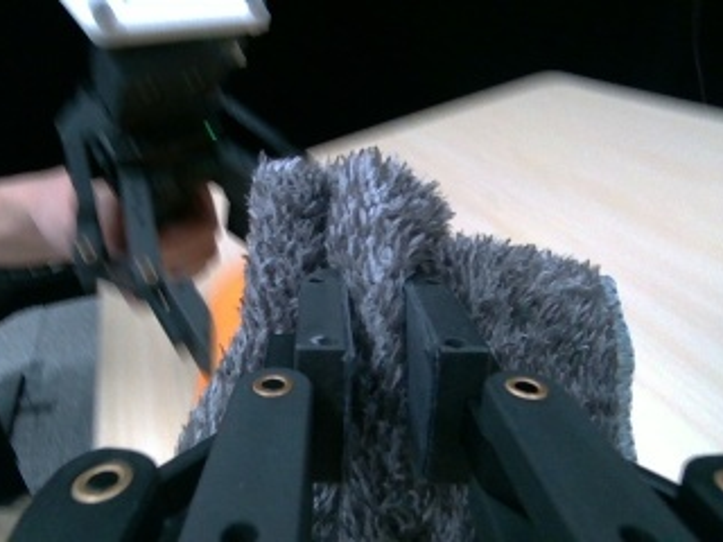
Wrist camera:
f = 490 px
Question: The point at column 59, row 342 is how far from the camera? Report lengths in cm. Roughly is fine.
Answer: 145 cm from the camera.

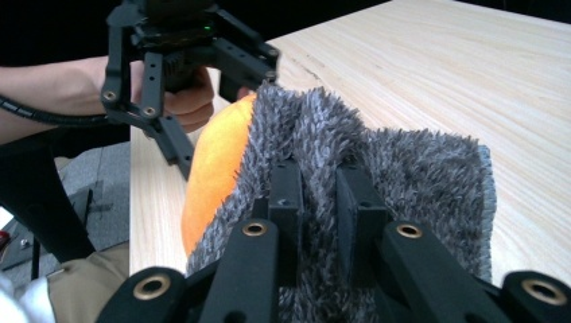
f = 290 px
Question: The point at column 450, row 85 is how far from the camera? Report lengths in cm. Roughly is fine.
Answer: 34 cm from the camera.

